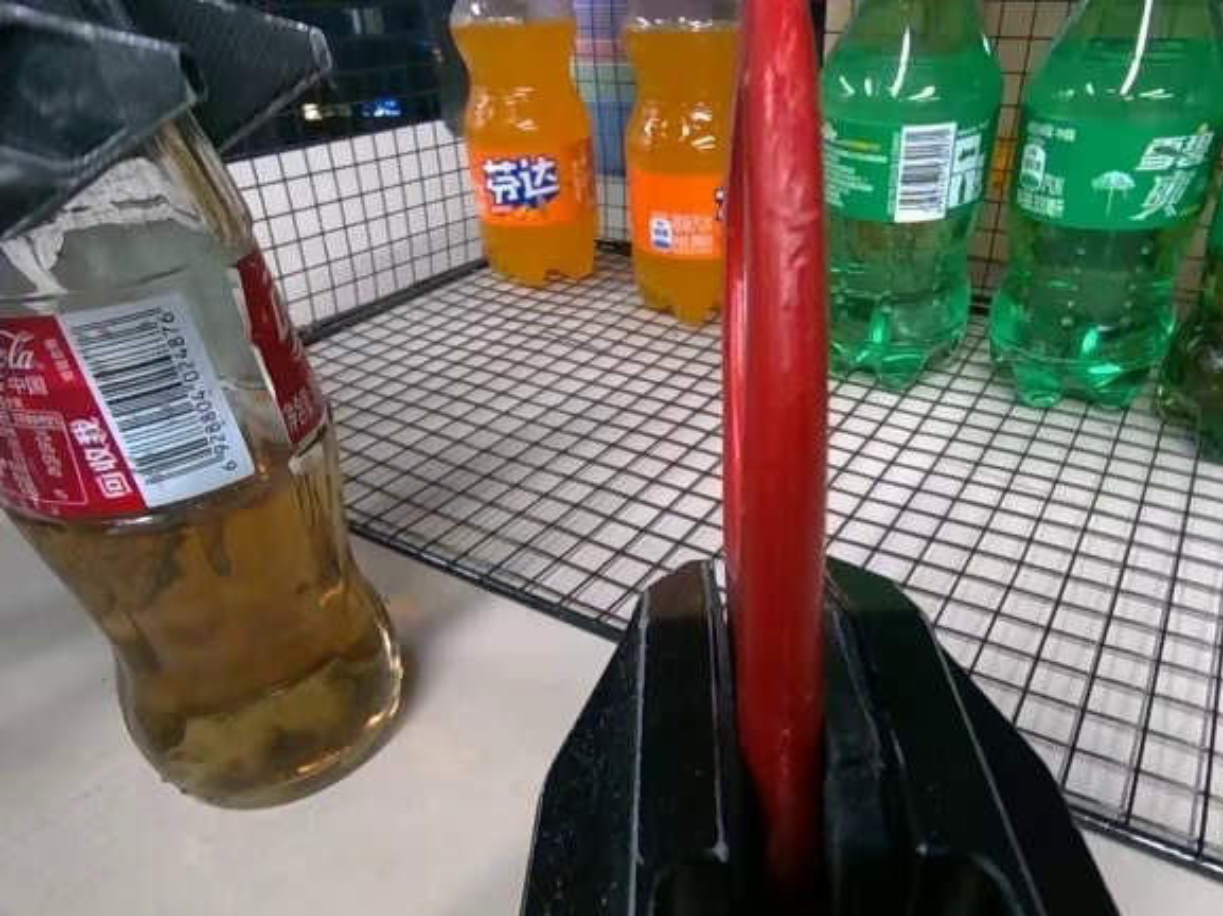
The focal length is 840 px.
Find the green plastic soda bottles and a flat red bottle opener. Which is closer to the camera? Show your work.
Green plastic soda bottles: pixel (1103, 194), depth ≈ 25.8 cm
Flat red bottle opener: pixel (776, 423), depth ≈ 5.6 cm
Comparison: 5.6 < 25.8
Closer to the camera: flat red bottle opener
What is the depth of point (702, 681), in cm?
6.8
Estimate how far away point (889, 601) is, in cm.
7.9
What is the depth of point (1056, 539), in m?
0.242
